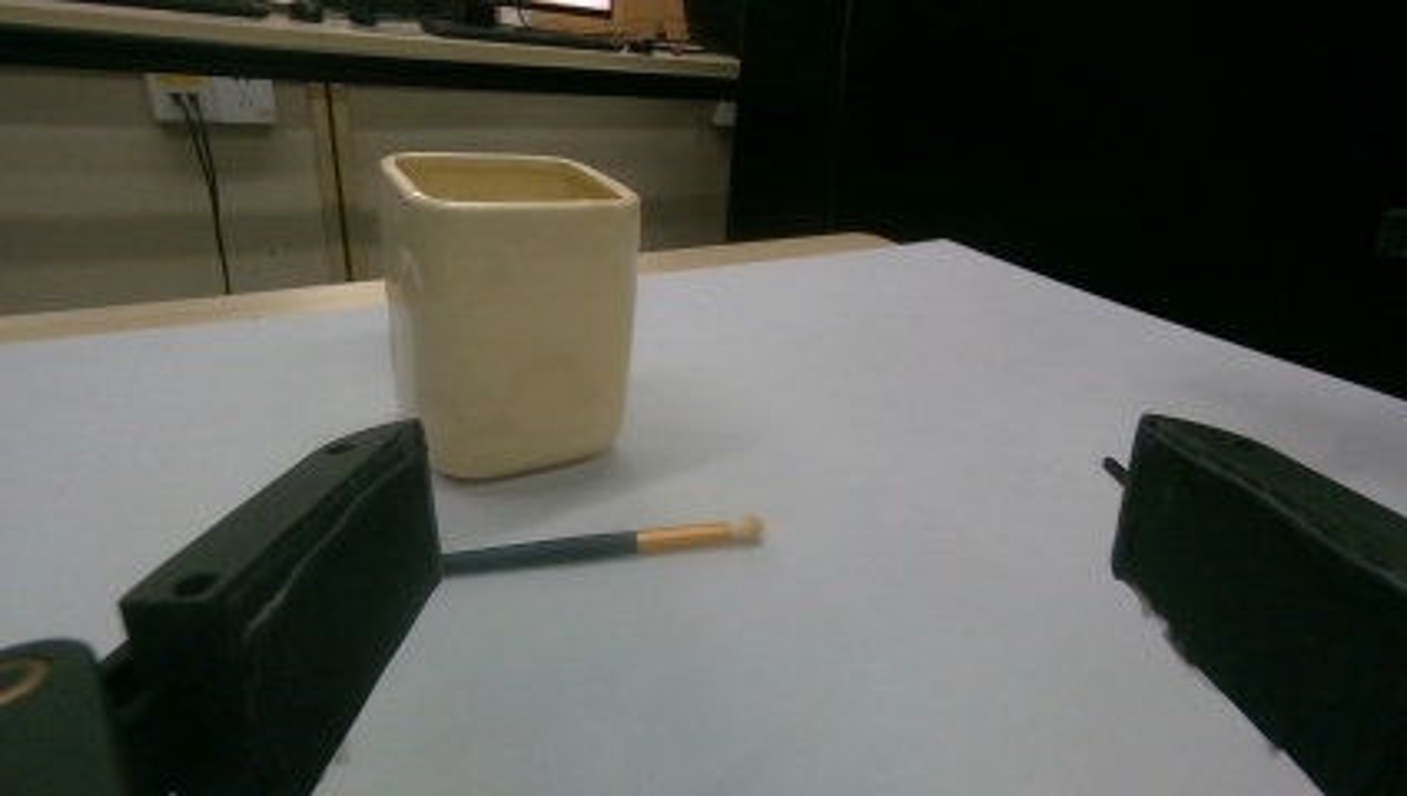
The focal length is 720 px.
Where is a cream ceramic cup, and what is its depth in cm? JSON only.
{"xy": [509, 227], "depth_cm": 23.3}
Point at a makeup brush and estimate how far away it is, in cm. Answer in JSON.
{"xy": [671, 538], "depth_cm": 26.0}
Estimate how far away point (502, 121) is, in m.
1.525
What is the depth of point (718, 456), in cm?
32.2
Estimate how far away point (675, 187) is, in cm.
188.4
